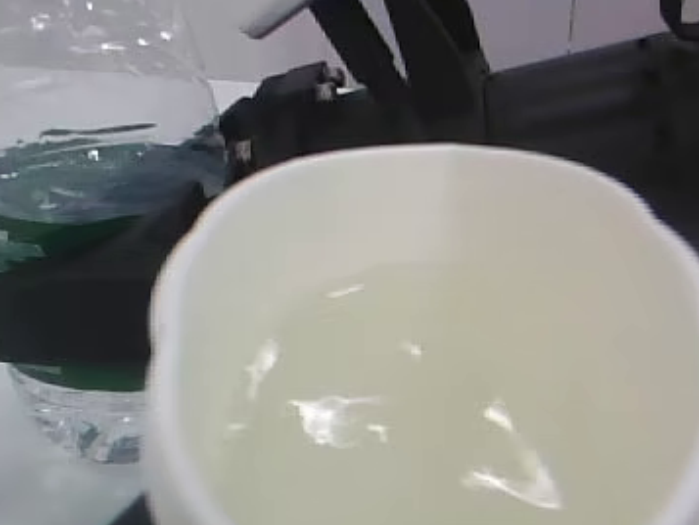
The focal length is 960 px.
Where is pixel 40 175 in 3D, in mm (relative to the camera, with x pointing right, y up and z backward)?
(-68, 19, -220)

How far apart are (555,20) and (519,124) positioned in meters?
1.524

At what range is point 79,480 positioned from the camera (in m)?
0.289

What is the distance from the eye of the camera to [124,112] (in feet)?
0.728

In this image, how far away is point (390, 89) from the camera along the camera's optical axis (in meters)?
0.219

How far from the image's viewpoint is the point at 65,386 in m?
0.241

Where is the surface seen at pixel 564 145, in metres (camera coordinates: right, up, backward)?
(0.049, 0.026, -0.214)

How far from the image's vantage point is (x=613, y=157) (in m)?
0.212

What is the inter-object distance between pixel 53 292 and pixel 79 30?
58mm

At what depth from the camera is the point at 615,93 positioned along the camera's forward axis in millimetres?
213

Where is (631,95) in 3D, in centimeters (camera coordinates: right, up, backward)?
(6.3, 3.7, -21.1)

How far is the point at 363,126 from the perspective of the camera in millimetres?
224

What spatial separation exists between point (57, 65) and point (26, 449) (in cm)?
13.5

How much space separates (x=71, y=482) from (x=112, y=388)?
6.4 centimetres

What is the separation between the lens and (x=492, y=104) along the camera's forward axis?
0.220 metres

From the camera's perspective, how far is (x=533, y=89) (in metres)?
0.219
